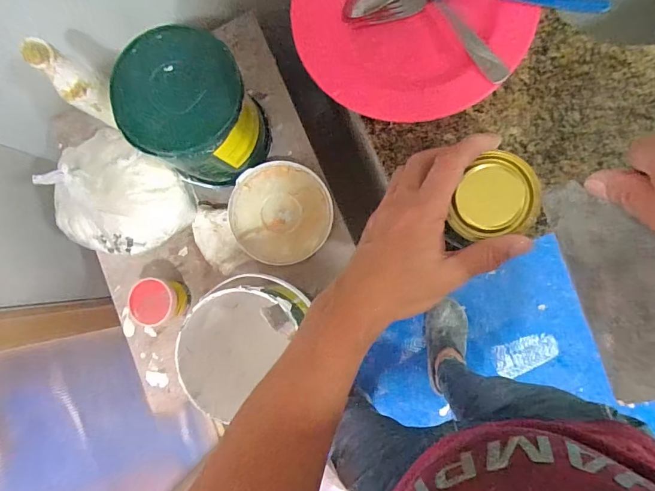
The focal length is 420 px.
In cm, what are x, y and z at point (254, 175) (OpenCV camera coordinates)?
(-12.6, -12.1, 72.1)

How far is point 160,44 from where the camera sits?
0.562 m

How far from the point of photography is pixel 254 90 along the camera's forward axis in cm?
78.2

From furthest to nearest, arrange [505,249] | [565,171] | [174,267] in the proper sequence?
[174,267] > [565,171] > [505,249]

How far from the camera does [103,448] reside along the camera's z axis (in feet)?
5.325

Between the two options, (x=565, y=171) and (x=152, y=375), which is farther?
(x=152, y=375)

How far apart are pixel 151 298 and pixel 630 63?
699mm

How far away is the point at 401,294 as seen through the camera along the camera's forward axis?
0.312 meters

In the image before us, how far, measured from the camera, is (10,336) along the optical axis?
0.997m

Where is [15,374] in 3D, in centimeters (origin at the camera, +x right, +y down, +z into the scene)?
(-86.2, 35.7, 116.1)

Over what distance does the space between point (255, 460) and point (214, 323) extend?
366 mm

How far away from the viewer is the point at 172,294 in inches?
27.67

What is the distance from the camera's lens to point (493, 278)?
4.204 feet

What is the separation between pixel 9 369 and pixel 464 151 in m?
1.299

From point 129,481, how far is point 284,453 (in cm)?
179.0

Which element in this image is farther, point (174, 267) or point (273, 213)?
point (174, 267)

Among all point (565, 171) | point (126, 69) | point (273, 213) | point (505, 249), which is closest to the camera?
point (505, 249)

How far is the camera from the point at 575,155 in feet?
1.265

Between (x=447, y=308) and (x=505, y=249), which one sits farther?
(x=447, y=308)

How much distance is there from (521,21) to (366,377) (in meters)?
1.132

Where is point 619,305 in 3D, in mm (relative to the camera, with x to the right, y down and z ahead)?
(187, 38, 268)

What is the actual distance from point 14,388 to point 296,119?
117.6 cm

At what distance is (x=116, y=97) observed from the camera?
55.4cm
